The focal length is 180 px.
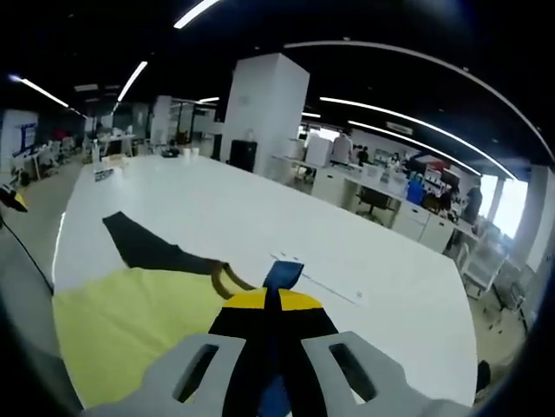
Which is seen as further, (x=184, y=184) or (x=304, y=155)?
(x=304, y=155)

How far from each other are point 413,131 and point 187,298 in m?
6.916

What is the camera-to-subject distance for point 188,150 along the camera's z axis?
1.476 meters

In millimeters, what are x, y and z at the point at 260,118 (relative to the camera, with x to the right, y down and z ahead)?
(-215, -1458, 2720)

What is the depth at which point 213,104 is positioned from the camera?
5571mm

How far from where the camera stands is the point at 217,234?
0.528 meters

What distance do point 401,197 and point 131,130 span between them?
6823 millimetres

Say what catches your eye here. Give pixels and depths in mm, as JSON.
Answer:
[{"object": "blue sleeve", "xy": [283, 274], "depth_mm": 137}]

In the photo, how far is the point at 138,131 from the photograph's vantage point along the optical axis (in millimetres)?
4466

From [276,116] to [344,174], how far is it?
1489mm

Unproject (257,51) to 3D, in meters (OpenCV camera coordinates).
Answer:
(-0.274, -2.706, 2.300)

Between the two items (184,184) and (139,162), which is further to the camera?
(139,162)

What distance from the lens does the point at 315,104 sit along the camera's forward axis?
18.408ft

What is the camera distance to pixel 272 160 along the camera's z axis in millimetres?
3115

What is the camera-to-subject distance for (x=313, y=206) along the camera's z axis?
906 mm

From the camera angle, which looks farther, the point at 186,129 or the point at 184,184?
the point at 186,129

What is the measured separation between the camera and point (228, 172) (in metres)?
1.212

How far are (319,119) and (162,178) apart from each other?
6.428 metres
